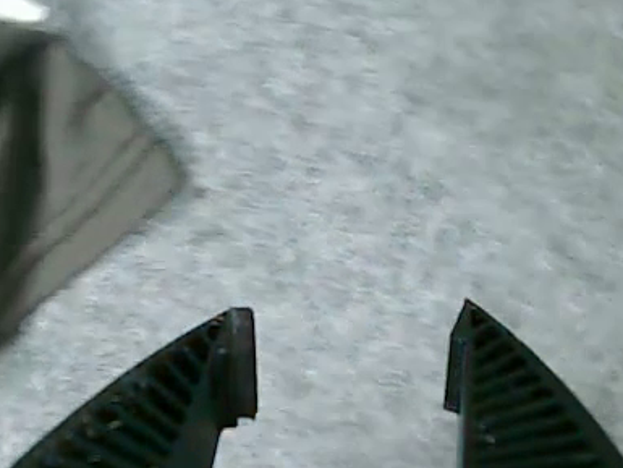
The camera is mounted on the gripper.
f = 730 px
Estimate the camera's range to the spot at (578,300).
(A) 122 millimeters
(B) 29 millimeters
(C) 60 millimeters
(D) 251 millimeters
(D) 251 millimeters
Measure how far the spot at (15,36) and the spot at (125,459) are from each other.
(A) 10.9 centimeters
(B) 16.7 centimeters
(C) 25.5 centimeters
(B) 16.7 centimeters
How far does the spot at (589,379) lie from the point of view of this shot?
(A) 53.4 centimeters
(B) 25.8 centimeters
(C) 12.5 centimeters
(B) 25.8 centimeters
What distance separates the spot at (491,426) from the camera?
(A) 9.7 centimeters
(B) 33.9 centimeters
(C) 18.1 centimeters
(A) 9.7 centimeters
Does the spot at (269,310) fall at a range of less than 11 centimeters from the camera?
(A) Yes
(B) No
(B) No
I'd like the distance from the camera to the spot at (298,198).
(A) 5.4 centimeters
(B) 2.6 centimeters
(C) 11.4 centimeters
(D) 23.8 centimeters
(D) 23.8 centimeters
